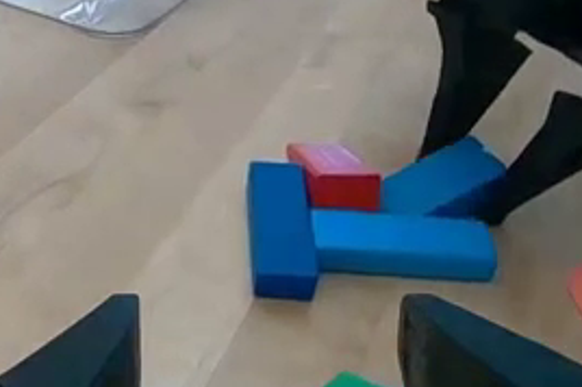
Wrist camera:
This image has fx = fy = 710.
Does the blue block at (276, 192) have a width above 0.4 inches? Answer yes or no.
yes
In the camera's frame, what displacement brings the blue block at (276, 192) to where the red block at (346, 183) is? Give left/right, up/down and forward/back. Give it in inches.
right: 1.2 / up: 0.1 / back: 0.2
